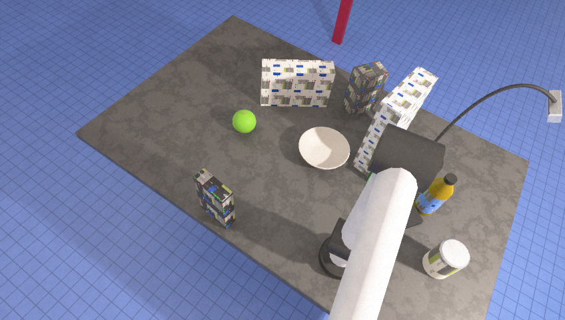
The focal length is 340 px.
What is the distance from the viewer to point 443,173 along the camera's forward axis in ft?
3.587

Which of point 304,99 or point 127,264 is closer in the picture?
point 304,99

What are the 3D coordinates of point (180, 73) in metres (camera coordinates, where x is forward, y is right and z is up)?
(1.245, -0.373, 0.317)

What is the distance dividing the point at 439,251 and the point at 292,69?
2.169 ft

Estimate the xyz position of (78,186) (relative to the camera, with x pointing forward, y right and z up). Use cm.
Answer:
(162.0, -96.5, -12.5)

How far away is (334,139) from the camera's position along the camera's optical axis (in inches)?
43.45

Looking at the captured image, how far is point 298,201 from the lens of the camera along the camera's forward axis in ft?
3.272

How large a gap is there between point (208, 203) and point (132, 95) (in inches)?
21.58

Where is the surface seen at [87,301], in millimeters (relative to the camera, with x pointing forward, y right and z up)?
(1351, -771, -560)

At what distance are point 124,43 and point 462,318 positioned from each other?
2.281m

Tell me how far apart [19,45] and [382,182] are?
2487 millimetres

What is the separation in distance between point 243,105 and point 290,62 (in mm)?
224

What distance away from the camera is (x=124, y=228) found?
1526 millimetres

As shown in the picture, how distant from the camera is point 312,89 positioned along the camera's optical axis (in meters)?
1.134

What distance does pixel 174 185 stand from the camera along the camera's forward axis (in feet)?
3.257

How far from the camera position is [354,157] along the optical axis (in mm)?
1098

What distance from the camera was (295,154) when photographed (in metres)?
1.087

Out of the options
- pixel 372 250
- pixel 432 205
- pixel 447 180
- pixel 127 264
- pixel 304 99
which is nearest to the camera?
pixel 372 250

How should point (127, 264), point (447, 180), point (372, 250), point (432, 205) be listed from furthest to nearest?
point (127, 264), point (432, 205), point (447, 180), point (372, 250)

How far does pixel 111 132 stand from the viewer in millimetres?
1078

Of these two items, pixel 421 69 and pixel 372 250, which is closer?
pixel 372 250

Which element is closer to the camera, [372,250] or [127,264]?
[372,250]

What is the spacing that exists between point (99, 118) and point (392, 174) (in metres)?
0.967
